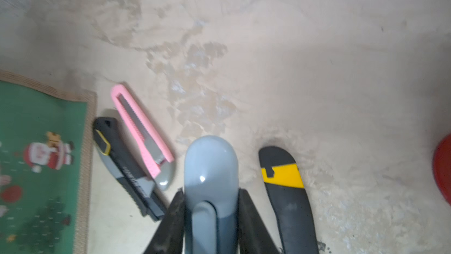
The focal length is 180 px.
lateral delta fingertips to the black-and-yellow knife located at (x=279, y=170)
=> right by 7.4cm
Compute the depth of the black-and-yellow knife located at (x=279, y=170) in camera coordinates.
=> 19.8cm
